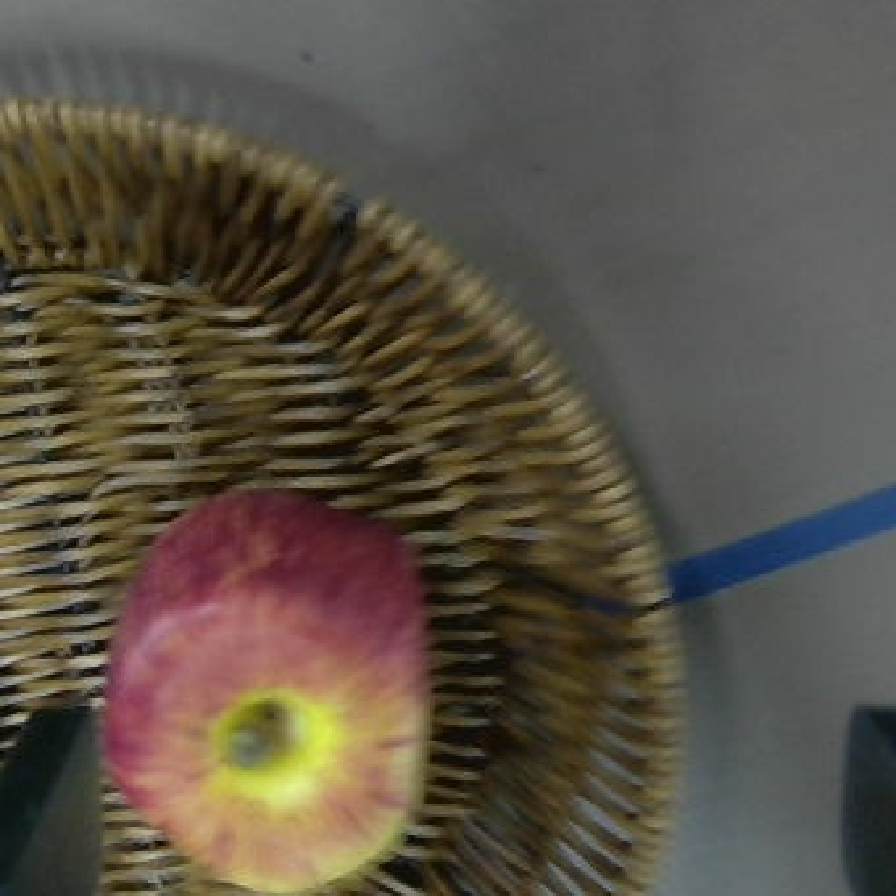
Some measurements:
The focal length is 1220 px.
[request] Width of the pinkish-red streaky apple located at column 270, row 689 please. (Unit: centimetres)
[reply] 5.9 cm
[request] camera to the pinkish-red streaky apple located at column 270, row 689 distance pls
(Unit: centimetres)
[reply] 21.7 cm
